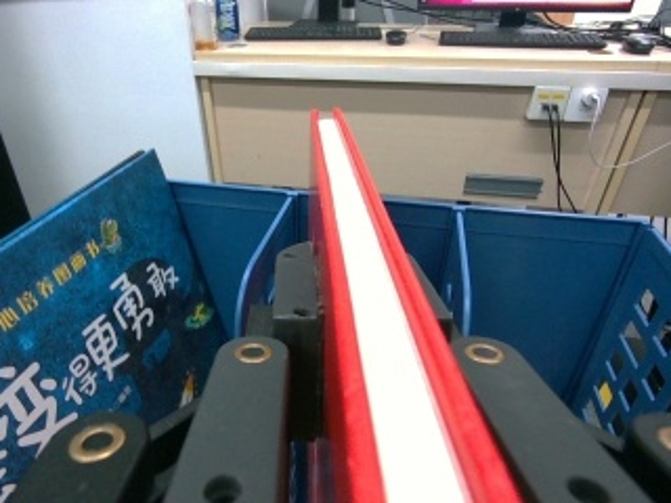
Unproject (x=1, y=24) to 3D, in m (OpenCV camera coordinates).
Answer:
(-1.001, -0.683, 1.279)

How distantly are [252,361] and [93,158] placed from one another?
1685 mm

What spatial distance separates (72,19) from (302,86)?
0.69 meters

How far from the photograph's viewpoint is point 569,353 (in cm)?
25.9

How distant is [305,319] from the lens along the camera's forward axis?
0.267 ft

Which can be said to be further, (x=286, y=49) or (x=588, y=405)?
(x=286, y=49)

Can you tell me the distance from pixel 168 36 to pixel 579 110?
3.655 ft

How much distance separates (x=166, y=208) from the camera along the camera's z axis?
0.24m

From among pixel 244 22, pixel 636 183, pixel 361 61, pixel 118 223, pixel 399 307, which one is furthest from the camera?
pixel 244 22

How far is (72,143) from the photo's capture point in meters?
1.48

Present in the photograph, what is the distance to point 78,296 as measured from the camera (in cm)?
18.3

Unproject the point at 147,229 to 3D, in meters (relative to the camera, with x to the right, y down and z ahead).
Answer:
(-0.096, -0.011, 0.225)

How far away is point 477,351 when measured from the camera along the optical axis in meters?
0.08

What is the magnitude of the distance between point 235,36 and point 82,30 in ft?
1.45

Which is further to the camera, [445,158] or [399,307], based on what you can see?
[445,158]

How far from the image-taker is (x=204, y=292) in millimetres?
274

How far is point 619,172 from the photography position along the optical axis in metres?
1.32
